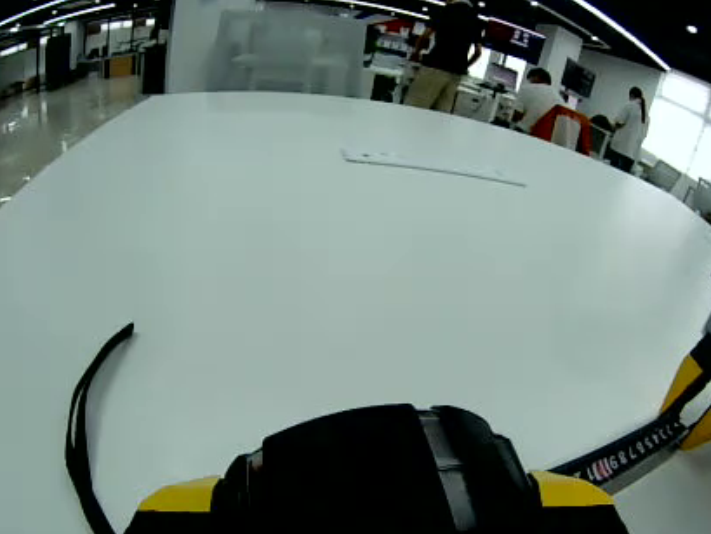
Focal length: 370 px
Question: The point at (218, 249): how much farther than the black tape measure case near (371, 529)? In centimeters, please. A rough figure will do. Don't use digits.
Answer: twenty-one centimetres

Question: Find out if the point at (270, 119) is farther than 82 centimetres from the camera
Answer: nope

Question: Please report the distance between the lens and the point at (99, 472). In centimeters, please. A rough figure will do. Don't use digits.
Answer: twelve centimetres

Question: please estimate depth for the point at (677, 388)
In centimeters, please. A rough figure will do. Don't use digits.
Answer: seventeen centimetres

